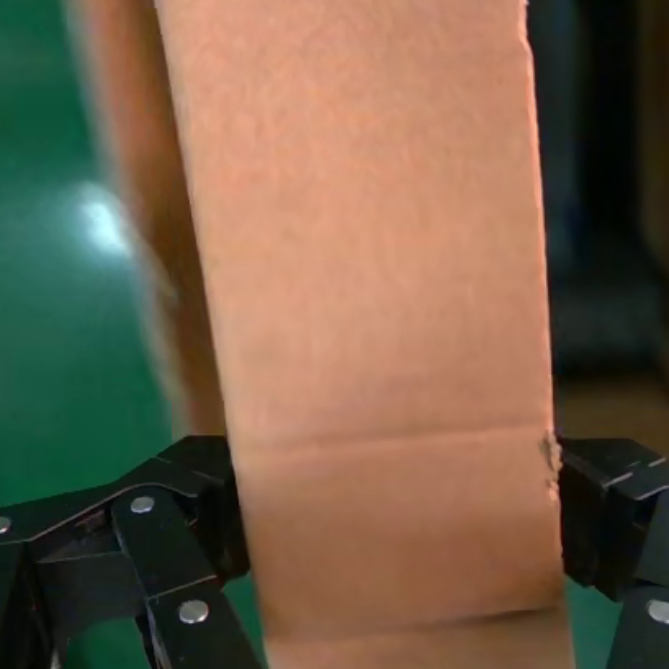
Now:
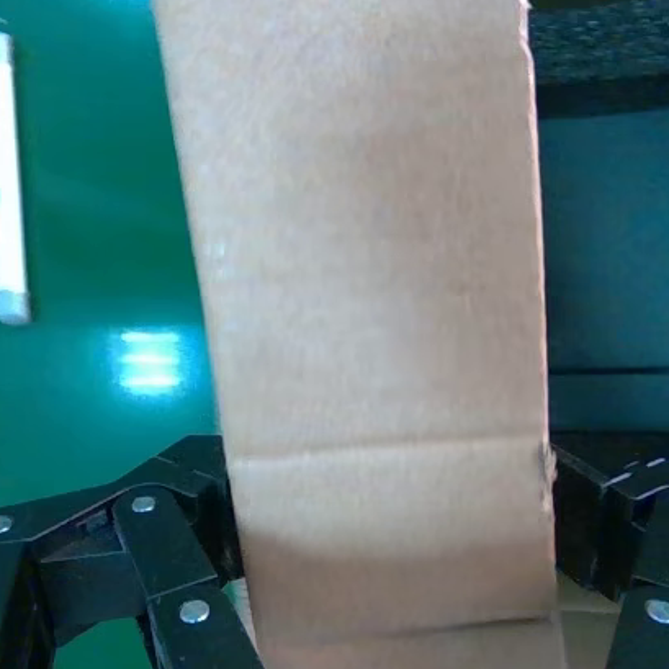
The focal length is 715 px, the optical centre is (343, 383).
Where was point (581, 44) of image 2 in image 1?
out of view
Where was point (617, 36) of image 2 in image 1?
out of view
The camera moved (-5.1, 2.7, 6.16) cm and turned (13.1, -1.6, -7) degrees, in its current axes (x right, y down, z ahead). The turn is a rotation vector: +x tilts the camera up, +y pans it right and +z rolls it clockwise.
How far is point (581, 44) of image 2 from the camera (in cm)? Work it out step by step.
Same point in image 1: out of view, so can't triangulate
Depth by eye: about 38.8 cm
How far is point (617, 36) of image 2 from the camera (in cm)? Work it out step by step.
Same point in image 1: out of view, so can't triangulate
Depth by eye: about 38.3 cm
